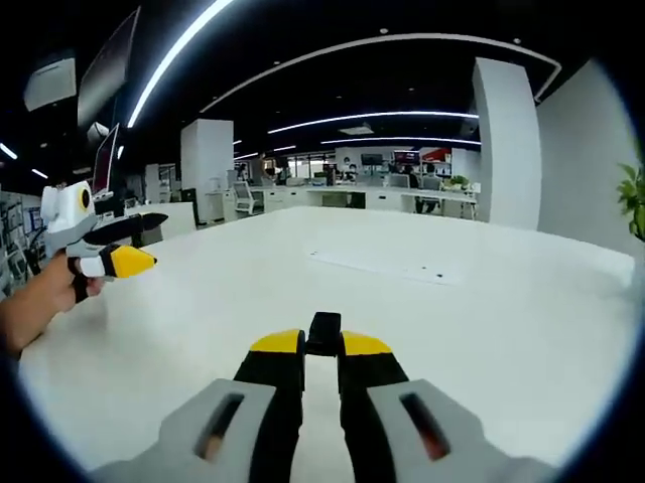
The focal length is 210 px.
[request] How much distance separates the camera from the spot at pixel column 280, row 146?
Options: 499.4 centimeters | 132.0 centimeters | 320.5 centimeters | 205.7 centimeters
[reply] 499.4 centimeters
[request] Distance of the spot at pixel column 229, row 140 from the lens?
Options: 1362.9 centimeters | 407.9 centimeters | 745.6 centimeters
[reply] 407.9 centimeters
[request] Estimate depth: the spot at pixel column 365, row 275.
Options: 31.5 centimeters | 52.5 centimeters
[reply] 31.5 centimeters
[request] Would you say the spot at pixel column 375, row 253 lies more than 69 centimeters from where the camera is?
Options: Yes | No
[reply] No
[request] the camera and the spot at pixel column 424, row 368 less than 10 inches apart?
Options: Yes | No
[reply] Yes
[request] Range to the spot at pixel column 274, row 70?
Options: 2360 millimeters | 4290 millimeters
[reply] 2360 millimeters
